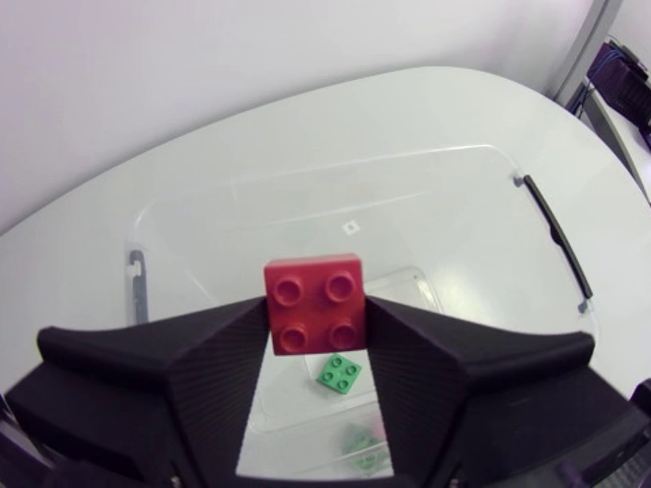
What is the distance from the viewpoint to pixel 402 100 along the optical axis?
505 mm

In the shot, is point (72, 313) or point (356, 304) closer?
point (356, 304)

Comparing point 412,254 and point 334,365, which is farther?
point 412,254

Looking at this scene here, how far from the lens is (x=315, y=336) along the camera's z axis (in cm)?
9.9

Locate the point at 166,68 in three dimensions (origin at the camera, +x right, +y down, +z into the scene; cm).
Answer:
(-21.9, -23.8, 33.0)

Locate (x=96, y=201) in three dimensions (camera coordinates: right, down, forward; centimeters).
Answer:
(-33.8, -5.7, 36.1)

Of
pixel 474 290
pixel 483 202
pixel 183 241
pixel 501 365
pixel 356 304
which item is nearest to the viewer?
pixel 501 365

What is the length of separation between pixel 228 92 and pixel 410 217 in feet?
1.100

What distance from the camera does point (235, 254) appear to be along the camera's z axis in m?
0.227

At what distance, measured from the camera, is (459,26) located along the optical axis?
1.750 feet

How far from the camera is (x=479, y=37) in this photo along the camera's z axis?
23.46 inches

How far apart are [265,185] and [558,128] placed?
0.745 meters

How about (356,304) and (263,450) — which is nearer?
(356,304)

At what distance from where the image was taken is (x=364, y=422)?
272mm

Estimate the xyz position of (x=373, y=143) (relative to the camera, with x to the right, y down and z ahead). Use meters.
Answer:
(0.074, -0.153, 0.446)

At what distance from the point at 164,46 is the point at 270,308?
39.3cm

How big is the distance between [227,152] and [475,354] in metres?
0.433

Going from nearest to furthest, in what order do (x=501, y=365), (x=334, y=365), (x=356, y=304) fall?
(x=501, y=365), (x=356, y=304), (x=334, y=365)

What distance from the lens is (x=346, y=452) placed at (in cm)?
25.6

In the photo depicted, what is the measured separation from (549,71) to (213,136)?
1.478 meters

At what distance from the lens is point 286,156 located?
0.420 metres

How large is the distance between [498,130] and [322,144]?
355 millimetres

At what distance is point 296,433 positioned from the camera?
0.262m
